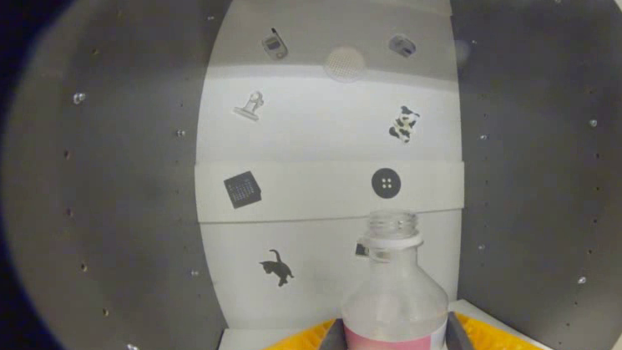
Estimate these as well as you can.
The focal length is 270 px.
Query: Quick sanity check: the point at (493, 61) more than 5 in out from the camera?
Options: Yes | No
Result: Yes
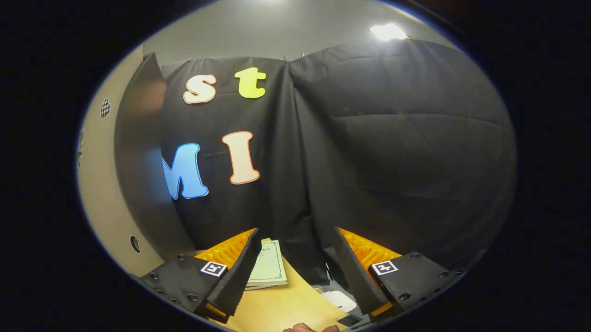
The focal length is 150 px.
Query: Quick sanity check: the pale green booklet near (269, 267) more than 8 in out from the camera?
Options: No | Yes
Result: Yes
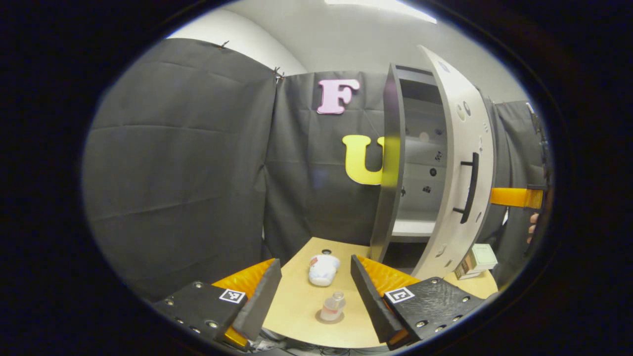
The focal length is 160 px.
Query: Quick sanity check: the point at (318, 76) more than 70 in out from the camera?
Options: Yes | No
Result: No
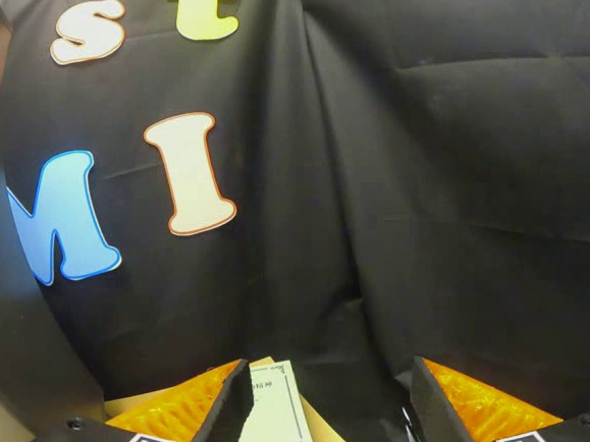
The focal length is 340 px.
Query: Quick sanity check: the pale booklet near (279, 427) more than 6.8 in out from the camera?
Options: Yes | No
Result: Yes
